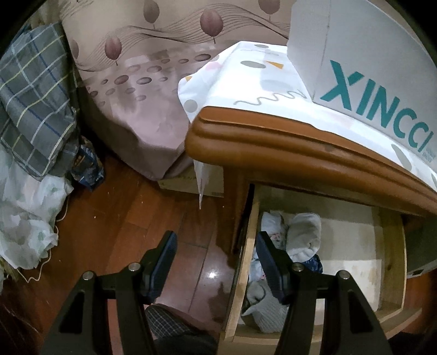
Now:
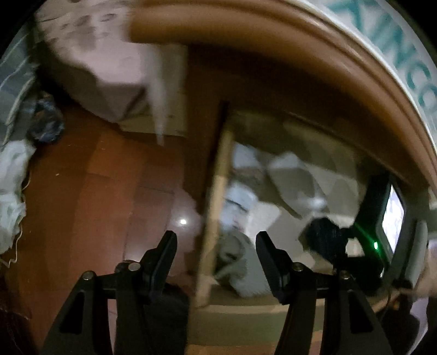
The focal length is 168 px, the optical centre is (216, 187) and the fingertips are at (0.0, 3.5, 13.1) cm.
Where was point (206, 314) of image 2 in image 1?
[232, 344]
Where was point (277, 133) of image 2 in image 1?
[299, 197]
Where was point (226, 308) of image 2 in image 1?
[249, 339]
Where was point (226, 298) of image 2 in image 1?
[250, 332]
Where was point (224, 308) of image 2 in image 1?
[247, 340]
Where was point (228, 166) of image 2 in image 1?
[255, 230]
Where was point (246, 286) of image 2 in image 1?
[267, 323]
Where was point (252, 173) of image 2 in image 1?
[275, 236]
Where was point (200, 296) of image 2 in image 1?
[226, 328]
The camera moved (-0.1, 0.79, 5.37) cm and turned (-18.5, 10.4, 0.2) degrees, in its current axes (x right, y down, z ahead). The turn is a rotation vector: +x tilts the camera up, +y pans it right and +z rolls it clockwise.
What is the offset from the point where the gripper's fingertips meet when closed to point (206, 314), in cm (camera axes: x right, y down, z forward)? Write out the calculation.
In image 1: (232, 344)
Lens distortion: too large to triangulate
Depth ≈ 13.9 cm
Right of the camera ≈ -1.0 cm
Down from the camera ≈ 13.2 cm
From the fingertips = (right, down, depth) − fingertips = (-1.0, 13.2, 13.9) − (0.0, 3.5, 13.1) = (-1.0, 9.7, 0.8) cm
Between the fingers? no
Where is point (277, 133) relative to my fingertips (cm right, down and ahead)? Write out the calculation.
In image 1: (299, 197)
Lens distortion: too large to triangulate
Depth ≈ 27.2 cm
Right of the camera ≈ 10.7 cm
Down from the camera ≈ -9.6 cm
From the fingertips = (right, down, depth) − fingertips = (10.7, -9.6, 27.2) − (0.0, 3.5, 13.1) = (10.7, -13.1, 14.1) cm
Between the fingers? no
